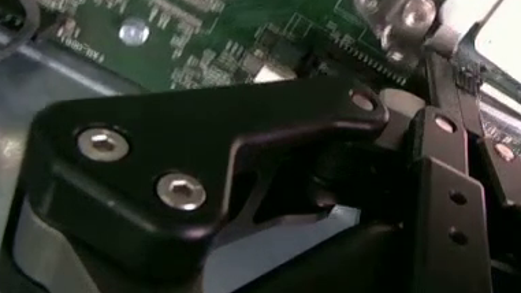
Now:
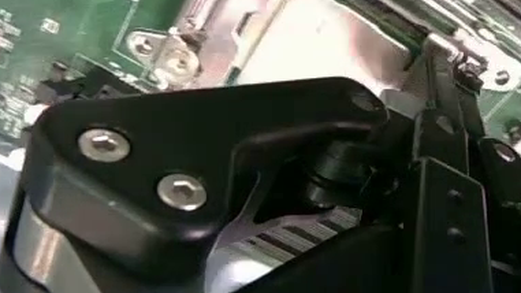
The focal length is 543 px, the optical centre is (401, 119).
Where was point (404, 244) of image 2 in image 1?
on the gripper
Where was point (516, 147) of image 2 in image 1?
out of view
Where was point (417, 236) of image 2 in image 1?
on the gripper
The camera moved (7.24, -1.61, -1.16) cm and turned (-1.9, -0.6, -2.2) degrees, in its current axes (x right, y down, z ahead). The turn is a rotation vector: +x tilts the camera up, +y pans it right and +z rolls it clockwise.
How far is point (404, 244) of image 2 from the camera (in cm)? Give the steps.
Match in image 1: it moves with the camera, so can't triangulate
Depth ≈ 8.2 cm
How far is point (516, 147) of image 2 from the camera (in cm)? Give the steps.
Match in image 1: out of view, so can't triangulate
Depth ≈ 17.2 cm
